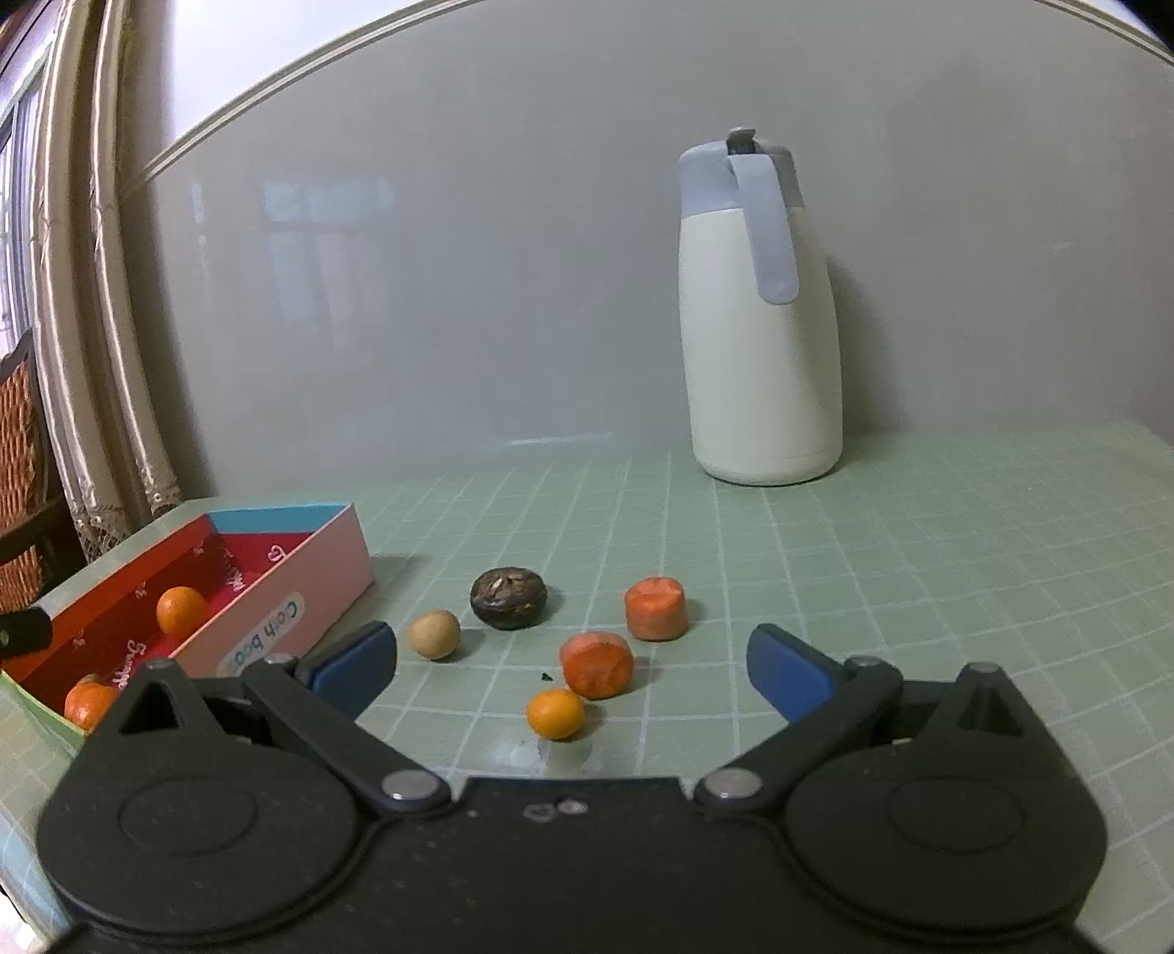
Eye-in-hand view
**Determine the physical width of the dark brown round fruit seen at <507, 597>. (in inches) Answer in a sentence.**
To grasp the dark brown round fruit seen at <507, 597>, the gripper must open about 1.6 in.

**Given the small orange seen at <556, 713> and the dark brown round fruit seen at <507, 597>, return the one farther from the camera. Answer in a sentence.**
Comparing the dark brown round fruit seen at <507, 597> and the small orange seen at <556, 713>, the more distant object is the dark brown round fruit.

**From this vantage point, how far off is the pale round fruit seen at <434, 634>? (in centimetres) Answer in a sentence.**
From where the picture was taken, the pale round fruit seen at <434, 634> is about 26.2 cm away.

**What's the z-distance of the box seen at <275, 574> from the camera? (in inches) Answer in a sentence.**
The range from the camera to the box seen at <275, 574> is 10.5 in.

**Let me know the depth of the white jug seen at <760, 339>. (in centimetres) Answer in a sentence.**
The white jug seen at <760, 339> appears at a camera distance of 36.0 cm.

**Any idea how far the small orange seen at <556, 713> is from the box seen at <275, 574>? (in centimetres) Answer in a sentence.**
The distance separating the small orange seen at <556, 713> and the box seen at <275, 574> is roughly 17.4 cm.

